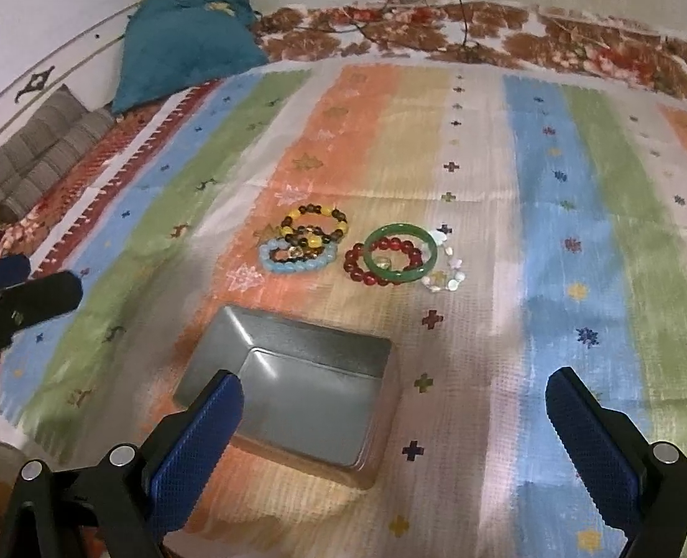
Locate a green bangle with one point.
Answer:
[400,253]

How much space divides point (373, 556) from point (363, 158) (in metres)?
0.444

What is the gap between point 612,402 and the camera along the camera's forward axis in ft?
0.781

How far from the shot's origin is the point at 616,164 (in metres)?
0.415

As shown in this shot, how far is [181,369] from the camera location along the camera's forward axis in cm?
32.4

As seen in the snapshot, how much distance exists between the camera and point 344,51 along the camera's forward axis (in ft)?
2.503

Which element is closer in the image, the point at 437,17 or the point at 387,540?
the point at 387,540

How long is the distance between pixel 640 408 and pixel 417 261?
249 mm

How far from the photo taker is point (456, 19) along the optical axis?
0.764 m

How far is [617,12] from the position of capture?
62.7cm

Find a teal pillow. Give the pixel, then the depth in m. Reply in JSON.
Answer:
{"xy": [184, 40], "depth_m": 0.731}

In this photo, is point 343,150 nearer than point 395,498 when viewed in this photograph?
No

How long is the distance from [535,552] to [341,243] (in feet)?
1.092

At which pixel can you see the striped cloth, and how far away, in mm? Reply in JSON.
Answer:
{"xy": [589, 189], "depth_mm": 390}

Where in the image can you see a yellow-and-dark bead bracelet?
[315, 222]

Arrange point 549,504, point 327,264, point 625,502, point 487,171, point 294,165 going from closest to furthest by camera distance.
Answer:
point 625,502
point 549,504
point 327,264
point 487,171
point 294,165

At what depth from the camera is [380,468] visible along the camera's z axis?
0.247 metres

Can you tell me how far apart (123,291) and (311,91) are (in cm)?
47.6

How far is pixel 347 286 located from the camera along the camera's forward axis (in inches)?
14.23

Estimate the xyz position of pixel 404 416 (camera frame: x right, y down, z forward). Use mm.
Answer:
(43, 103, 271)

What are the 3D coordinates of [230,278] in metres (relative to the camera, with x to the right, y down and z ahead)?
(-0.117, 0.000, 0.384)

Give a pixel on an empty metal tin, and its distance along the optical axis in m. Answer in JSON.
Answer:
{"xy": [293, 391], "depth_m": 0.300}
